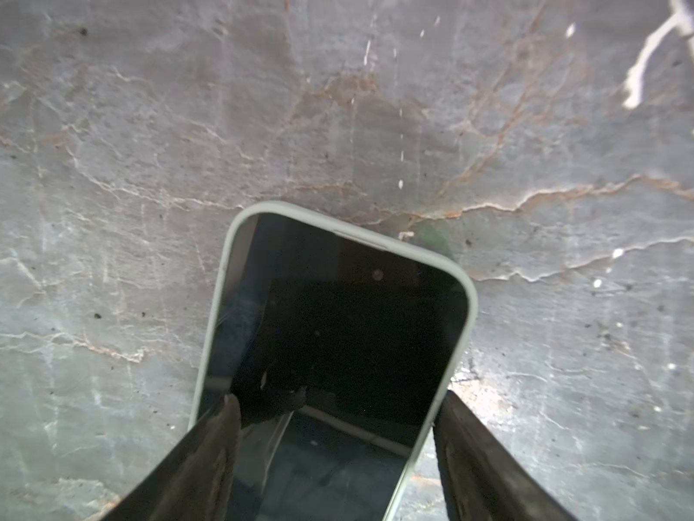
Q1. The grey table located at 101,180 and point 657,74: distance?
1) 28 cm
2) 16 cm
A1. 2

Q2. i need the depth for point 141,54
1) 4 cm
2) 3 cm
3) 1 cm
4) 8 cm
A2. 4

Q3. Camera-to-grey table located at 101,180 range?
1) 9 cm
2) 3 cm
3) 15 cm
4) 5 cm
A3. 1

